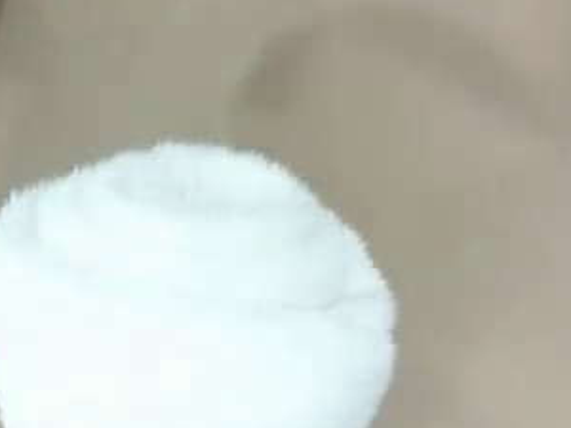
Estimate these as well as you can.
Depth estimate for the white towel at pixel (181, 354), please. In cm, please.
8.9 cm.
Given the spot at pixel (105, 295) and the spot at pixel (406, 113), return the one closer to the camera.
The spot at pixel (105, 295).
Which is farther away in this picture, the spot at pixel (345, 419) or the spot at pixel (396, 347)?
The spot at pixel (396, 347).
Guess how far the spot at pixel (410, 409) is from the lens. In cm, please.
23.9 cm.
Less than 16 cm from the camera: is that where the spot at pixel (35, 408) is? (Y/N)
Y.
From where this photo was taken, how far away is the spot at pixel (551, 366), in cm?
22.9 cm.
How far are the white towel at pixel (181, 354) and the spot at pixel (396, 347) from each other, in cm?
15.8 cm.
